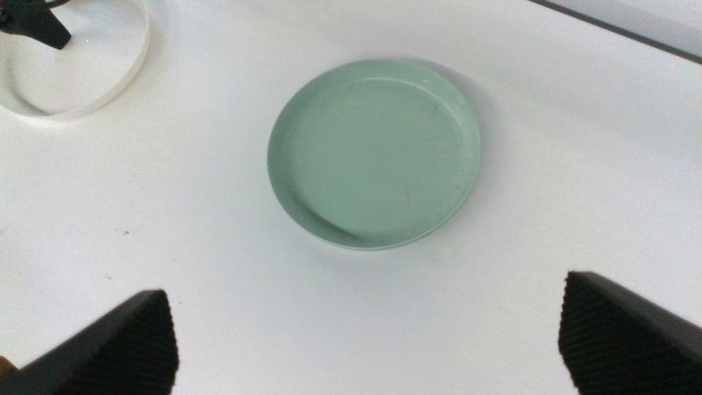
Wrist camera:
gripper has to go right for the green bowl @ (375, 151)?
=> Yes.
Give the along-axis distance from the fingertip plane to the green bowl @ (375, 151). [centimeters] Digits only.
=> 32.8
